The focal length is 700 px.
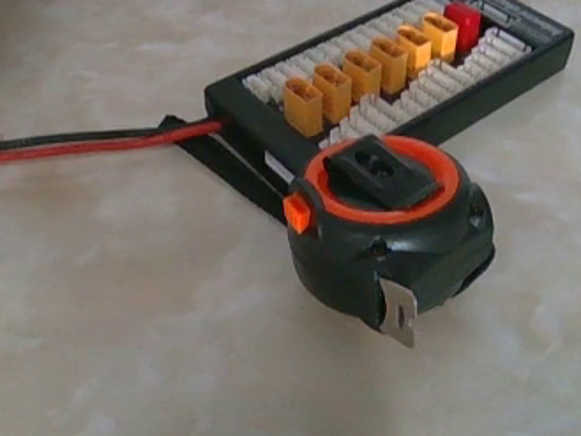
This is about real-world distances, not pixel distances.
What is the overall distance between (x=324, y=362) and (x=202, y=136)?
104mm

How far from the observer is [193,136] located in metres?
0.262

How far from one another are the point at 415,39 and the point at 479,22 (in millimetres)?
31

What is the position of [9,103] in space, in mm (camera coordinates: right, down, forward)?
(-115, -47, 289)

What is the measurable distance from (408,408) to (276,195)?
0.284ft

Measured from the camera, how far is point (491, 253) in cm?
20.3

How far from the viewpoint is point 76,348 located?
0.211m

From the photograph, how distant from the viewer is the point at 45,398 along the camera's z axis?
20.1 cm

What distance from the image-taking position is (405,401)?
19.5 cm

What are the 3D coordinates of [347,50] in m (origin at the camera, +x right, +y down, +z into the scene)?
(0.023, -0.068, 0.278)

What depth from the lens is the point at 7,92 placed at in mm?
293

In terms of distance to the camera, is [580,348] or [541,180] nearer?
[580,348]

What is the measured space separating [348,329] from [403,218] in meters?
0.045

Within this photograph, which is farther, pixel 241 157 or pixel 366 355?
pixel 241 157

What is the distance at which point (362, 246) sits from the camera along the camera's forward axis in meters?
0.182

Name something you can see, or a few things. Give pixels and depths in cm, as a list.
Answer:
- black connector board [408,59]: 26.5 cm
- tape measure [391,219]: 18.3 cm

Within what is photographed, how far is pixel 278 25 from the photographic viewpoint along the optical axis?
32.2 cm

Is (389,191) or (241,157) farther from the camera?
(241,157)
